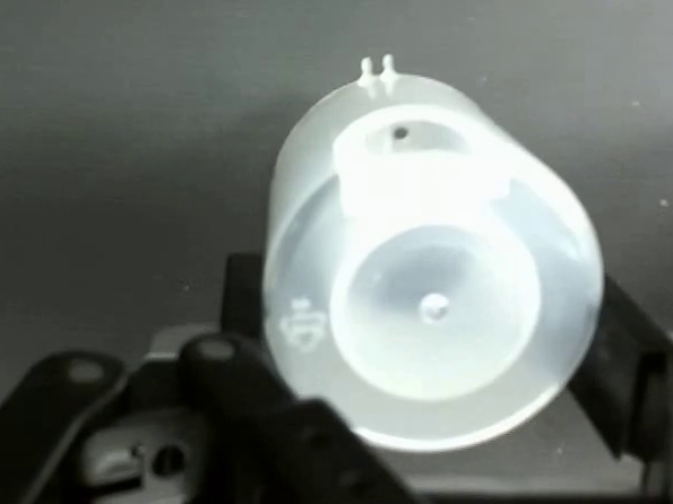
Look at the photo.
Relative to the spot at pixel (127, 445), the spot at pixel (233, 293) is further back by 3.2 centimeters.
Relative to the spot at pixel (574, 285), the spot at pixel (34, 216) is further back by 8.2 centimeters.
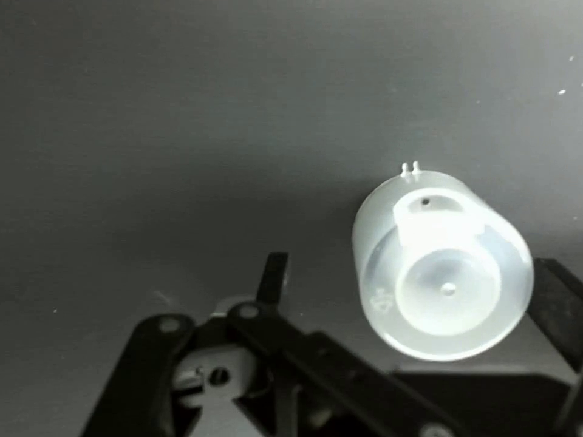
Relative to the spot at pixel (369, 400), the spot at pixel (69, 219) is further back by 13.0 centimeters.
